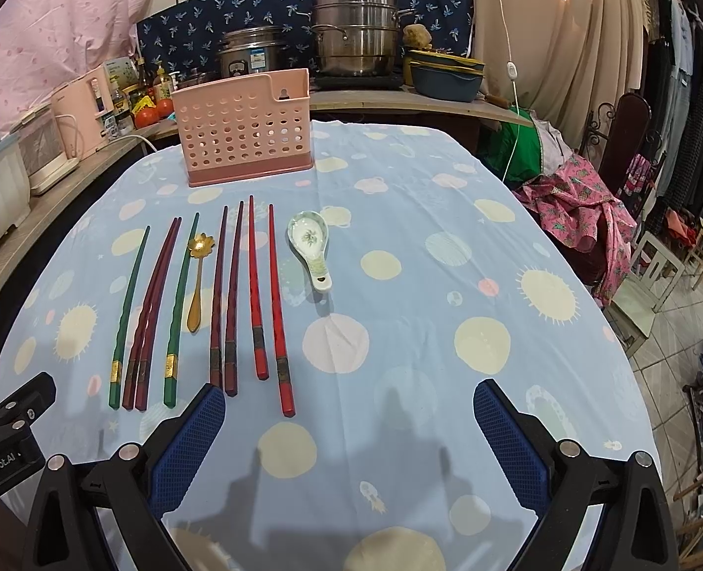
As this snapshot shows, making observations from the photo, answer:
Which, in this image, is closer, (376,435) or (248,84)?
(376,435)

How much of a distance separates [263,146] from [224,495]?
1.286 feet

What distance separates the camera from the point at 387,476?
0.465ft

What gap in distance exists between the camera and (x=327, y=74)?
0.819m

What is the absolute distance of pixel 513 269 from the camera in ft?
0.854

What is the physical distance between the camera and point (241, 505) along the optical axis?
0.413 feet

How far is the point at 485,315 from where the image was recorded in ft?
0.730

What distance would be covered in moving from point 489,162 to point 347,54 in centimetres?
58.2

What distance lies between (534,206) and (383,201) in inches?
31.30

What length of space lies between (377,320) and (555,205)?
36.33 inches

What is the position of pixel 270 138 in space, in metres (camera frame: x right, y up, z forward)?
(-0.108, 0.198, 0.368)

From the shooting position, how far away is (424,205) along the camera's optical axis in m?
0.334

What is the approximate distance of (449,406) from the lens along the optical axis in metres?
0.171

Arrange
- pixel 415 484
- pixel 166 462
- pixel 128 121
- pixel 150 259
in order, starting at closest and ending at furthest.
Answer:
pixel 166 462, pixel 415 484, pixel 150 259, pixel 128 121

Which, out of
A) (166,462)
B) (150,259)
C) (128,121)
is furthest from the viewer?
(128,121)

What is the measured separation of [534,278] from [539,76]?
1.273 metres

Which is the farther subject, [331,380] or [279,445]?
[331,380]

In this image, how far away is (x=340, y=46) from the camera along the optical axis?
717 millimetres

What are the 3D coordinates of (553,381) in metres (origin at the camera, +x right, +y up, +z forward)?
(0.147, -0.068, 0.179)

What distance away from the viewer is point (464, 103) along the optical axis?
29.55 inches

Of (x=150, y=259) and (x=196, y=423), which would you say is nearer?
(x=196, y=423)

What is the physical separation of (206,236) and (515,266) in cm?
31.3

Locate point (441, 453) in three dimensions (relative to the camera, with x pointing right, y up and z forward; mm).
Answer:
(51, -95, 150)
